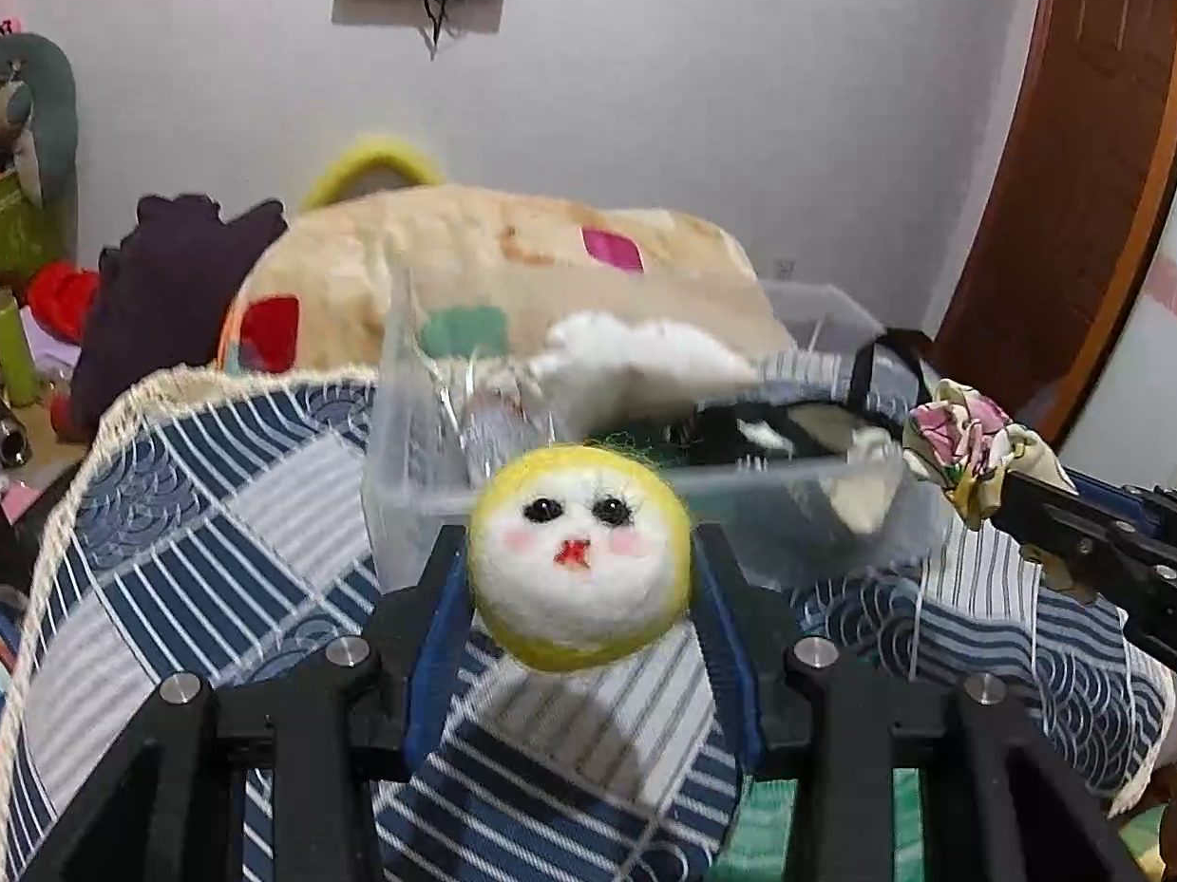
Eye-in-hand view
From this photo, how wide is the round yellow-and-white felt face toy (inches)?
1.6
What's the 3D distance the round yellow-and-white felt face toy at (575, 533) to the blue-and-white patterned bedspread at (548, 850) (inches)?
4.6
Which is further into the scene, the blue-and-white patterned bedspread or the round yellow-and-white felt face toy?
blue-and-white patterned bedspread
